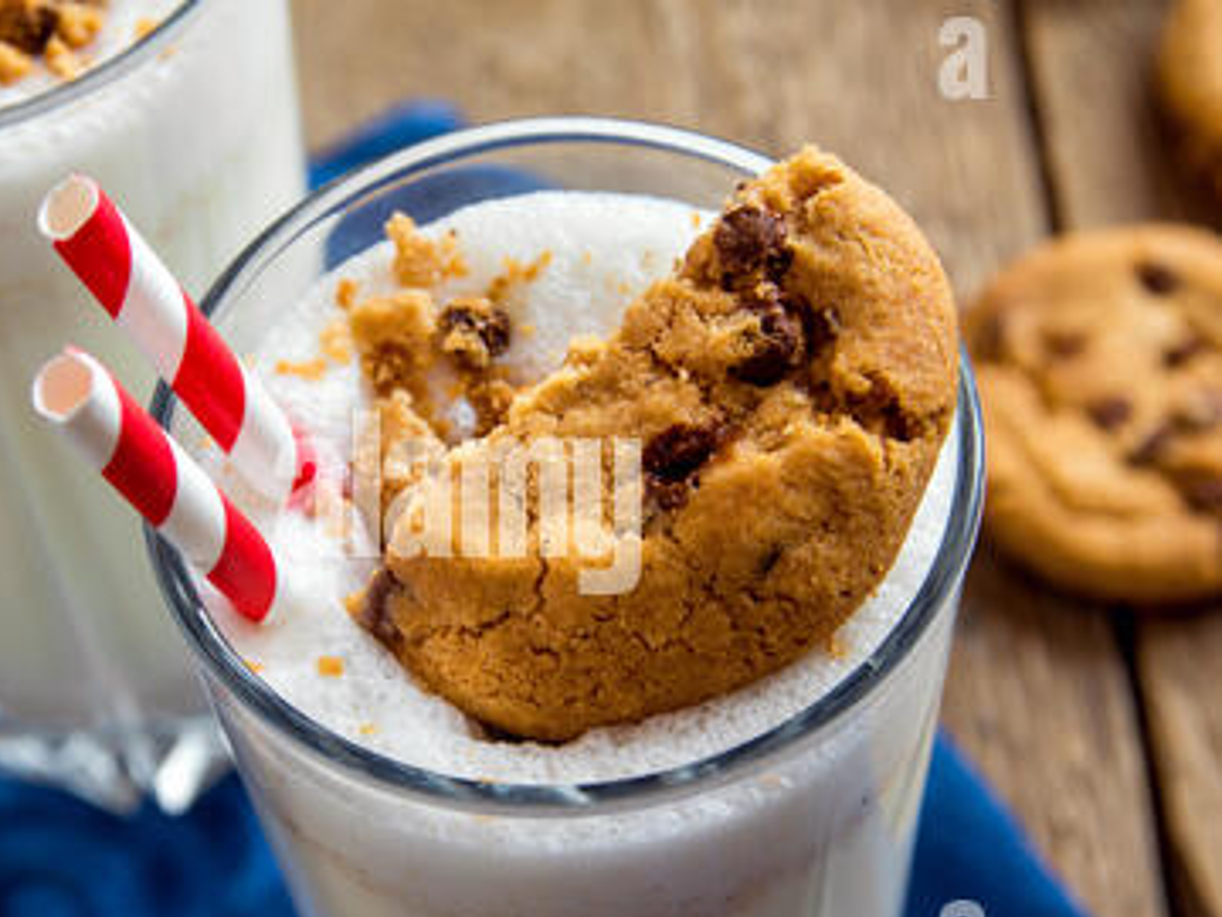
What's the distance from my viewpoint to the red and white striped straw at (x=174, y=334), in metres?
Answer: ~0.272m
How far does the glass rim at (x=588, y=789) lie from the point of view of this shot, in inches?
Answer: ~10.4in
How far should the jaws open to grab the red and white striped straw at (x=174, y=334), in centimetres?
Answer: ~0.6cm
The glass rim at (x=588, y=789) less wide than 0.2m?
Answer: yes
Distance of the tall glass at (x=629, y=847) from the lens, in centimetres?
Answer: ~27.6cm
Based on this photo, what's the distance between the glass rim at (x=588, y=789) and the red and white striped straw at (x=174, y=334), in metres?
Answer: ~0.055m
